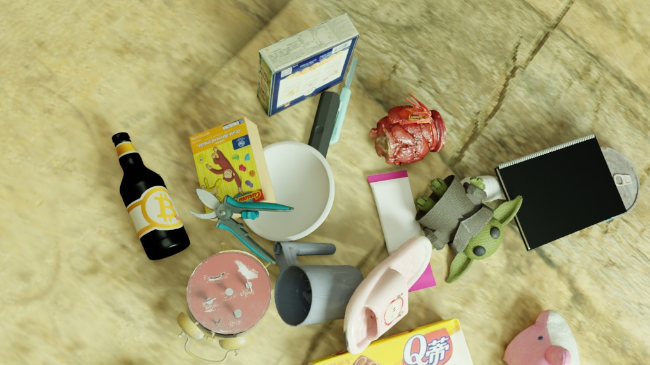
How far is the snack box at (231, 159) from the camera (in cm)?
83.3
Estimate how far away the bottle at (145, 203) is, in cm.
80.5
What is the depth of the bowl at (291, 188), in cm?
85.9
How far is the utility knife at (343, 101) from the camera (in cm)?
94.8
